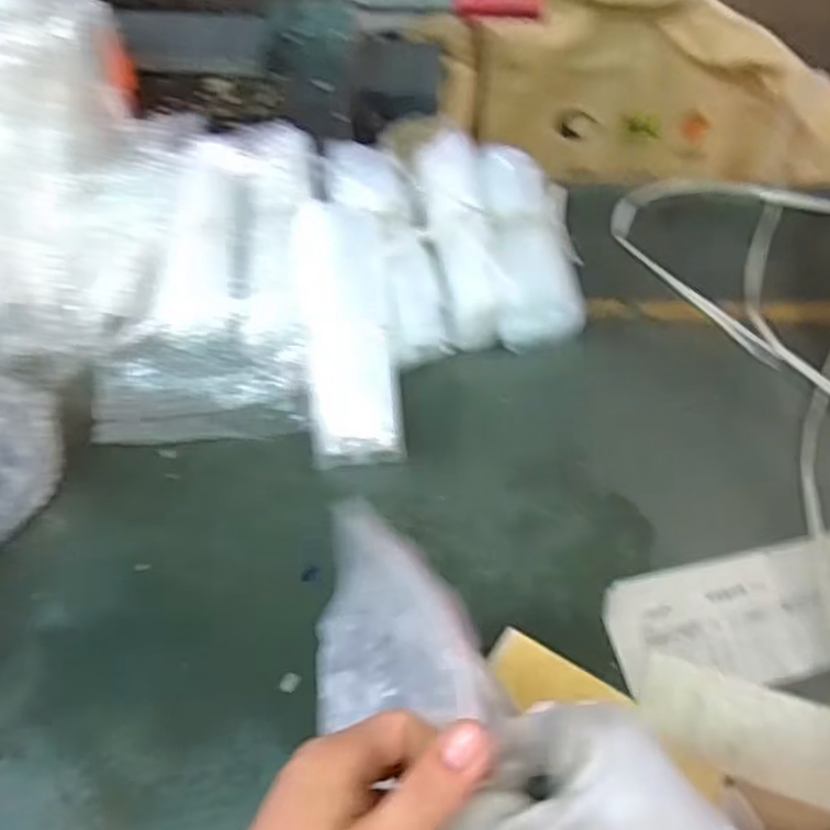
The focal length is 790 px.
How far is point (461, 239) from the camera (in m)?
0.769
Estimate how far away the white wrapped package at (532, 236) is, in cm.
80.6
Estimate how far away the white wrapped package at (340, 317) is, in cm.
71.8
